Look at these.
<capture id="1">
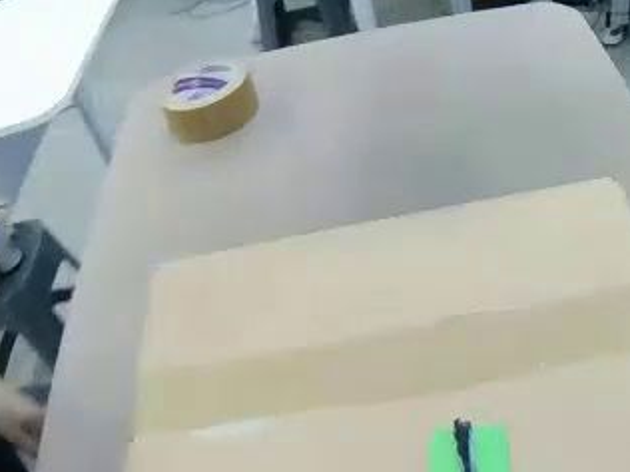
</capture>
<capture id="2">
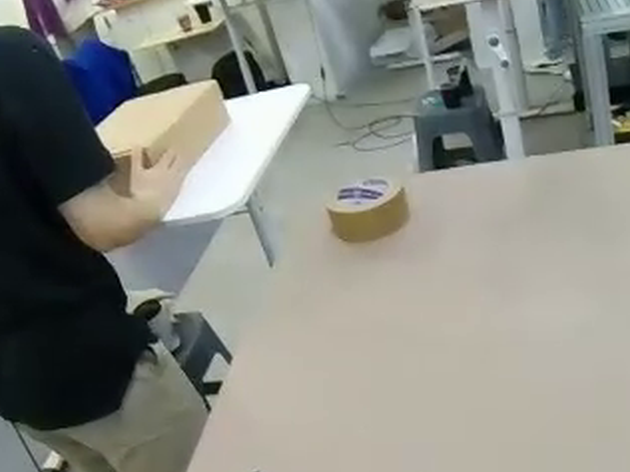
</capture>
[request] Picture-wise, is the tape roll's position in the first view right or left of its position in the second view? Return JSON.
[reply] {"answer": "left"}
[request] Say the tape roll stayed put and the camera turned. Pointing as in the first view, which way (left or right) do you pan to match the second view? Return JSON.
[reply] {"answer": "left"}
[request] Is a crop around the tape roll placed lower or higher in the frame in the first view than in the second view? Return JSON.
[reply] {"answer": "higher"}
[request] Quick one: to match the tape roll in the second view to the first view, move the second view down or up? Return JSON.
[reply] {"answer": "up"}
